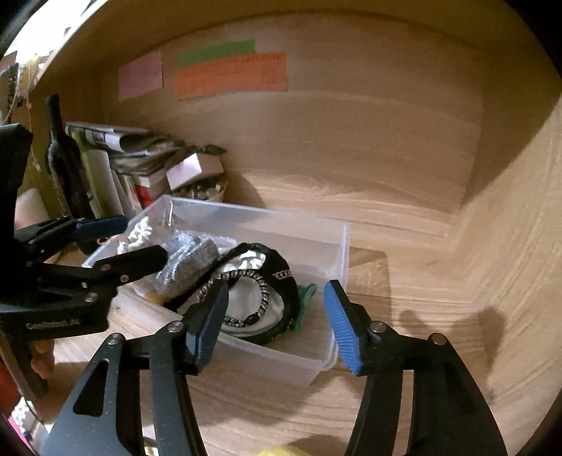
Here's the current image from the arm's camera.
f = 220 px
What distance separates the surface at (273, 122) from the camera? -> Roughly 30.5 cm from the viewpoint.
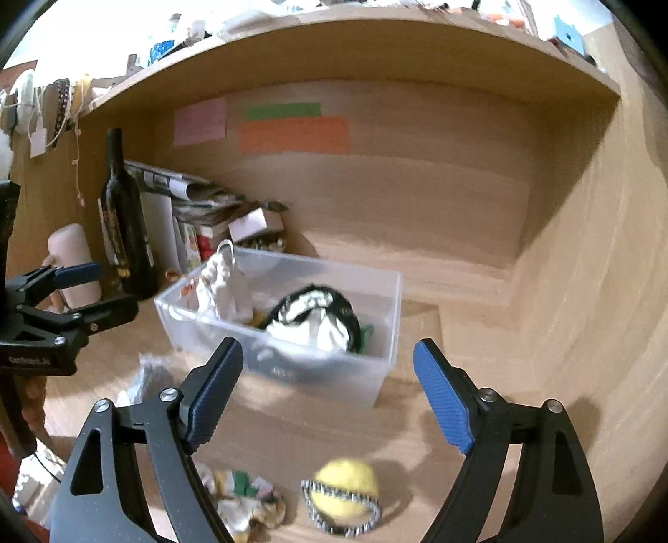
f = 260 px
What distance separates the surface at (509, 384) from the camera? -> Roughly 23.6 cm from the viewpoint.
